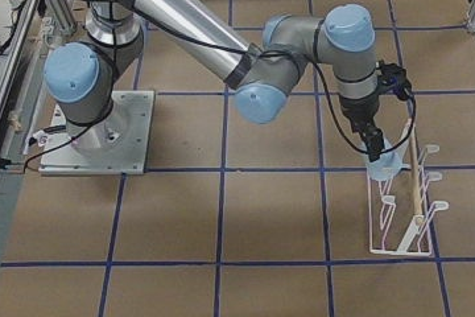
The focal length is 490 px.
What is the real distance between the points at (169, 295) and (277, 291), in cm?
22.9
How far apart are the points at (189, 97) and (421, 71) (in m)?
0.64
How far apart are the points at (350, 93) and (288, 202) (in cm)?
34.5
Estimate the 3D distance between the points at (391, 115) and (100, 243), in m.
0.78
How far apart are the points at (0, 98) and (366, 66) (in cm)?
191.7
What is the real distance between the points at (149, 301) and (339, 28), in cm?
66.0
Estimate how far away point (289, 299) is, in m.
1.02
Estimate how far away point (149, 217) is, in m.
1.12
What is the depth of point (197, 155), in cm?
120.1
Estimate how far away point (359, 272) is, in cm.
105.1
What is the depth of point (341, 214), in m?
1.12
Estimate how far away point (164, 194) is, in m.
1.15
